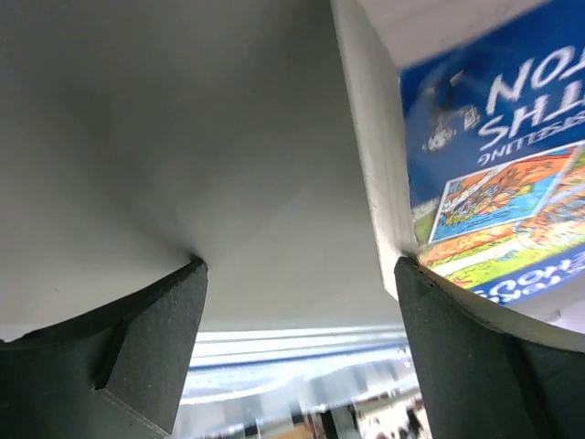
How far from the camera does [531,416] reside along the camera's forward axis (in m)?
0.063

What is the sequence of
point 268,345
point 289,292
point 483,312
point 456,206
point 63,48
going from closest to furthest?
point 63,48 → point 483,312 → point 456,206 → point 289,292 → point 268,345

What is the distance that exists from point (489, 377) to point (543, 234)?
0.301ft

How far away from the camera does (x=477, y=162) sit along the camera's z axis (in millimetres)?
102

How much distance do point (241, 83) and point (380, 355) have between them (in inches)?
17.65

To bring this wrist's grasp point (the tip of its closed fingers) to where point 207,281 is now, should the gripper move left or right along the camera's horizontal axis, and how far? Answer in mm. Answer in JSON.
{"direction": "left", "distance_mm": 39}

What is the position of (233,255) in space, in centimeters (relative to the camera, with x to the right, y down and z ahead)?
(-2.5, 1.4, 14.2)

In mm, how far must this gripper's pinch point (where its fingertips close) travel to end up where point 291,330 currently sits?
128

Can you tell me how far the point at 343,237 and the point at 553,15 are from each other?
101mm

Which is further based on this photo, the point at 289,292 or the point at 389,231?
the point at 289,292

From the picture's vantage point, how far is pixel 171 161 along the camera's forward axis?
0.300 ft

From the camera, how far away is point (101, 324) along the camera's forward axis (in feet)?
0.266

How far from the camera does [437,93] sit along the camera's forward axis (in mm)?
83

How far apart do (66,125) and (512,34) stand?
9.7cm

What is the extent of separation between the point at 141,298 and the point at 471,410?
0.089 metres

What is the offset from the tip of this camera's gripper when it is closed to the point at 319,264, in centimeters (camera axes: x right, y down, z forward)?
(1.0, 0.2, 2.3)

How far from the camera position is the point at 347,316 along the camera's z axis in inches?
10.66

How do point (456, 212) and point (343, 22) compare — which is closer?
point (343, 22)

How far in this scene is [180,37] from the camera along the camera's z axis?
0.066 metres

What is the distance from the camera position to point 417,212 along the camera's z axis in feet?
0.379

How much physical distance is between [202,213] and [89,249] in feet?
0.126

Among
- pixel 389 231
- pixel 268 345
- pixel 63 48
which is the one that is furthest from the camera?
pixel 268 345

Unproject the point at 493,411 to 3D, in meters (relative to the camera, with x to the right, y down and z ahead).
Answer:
(0.040, 0.039, 0.073)

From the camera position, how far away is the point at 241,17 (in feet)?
0.216

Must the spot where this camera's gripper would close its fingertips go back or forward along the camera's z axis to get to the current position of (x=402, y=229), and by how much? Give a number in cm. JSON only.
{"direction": "back", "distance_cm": 2.1}

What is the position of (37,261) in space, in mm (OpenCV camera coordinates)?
(-82, 13, 111)
